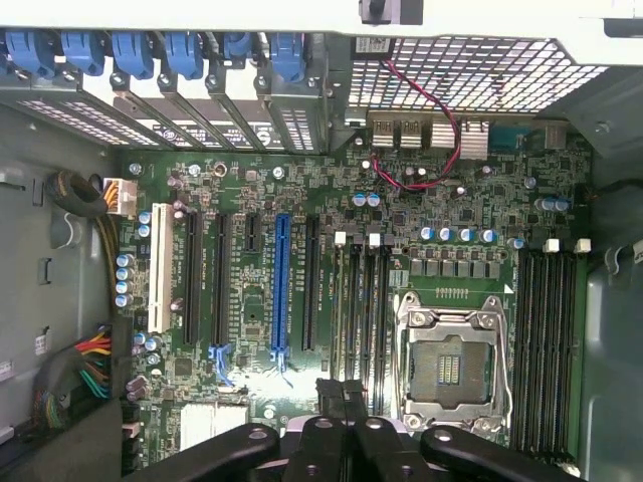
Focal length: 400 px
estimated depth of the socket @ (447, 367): 26.7 centimetres
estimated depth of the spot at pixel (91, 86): 16.7 centimetres
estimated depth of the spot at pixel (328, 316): 27.0 centimetres
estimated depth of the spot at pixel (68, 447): 20.3 centimetres
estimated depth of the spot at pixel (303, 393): 27.1 centimetres
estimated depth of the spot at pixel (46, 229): 21.7 centimetres
